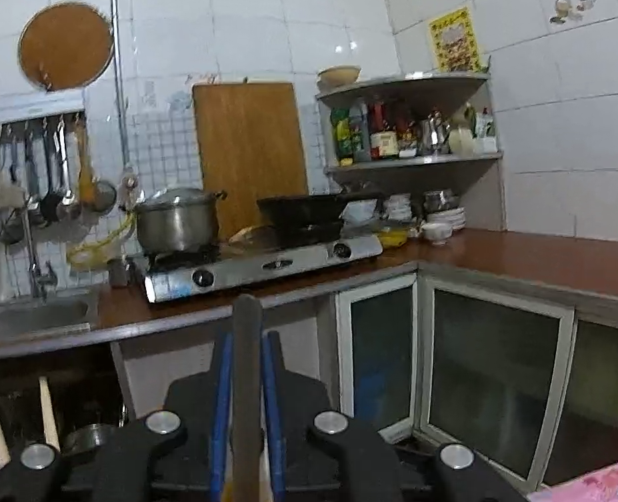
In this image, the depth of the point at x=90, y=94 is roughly 124.3 cm.
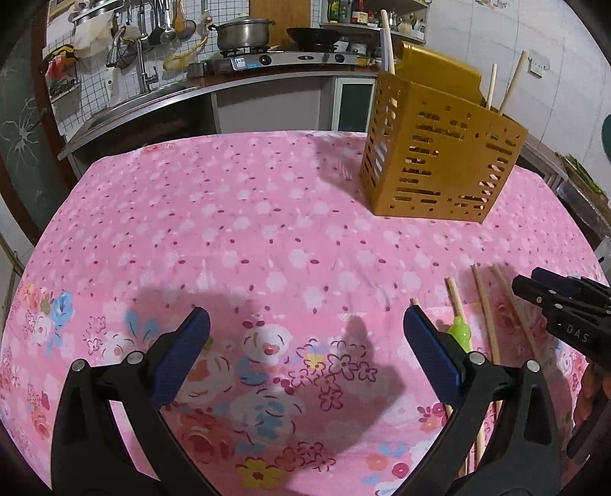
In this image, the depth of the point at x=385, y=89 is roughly 16.8 cm.
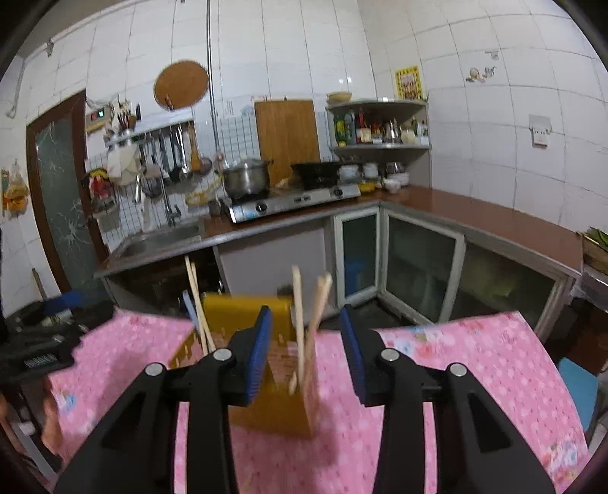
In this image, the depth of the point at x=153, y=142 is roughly 110.0 cm.
